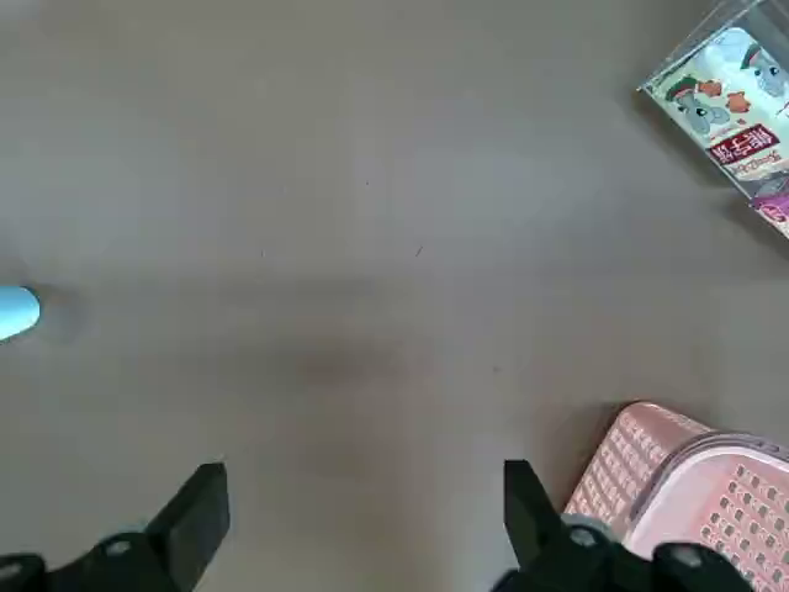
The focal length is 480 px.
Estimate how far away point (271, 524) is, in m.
0.64
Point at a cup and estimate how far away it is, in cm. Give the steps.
Pixel: (16, 312)
Edge pixels: (21, 286), (21, 334)
Span in the image = 334 - 286 = 48 px
Real span ≈ 6.1 cm
Distance = focal length · real span / span in the image = 480 · 6.1 / 48 = 61.0 cm
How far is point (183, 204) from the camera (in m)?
0.58
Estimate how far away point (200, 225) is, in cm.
58.6
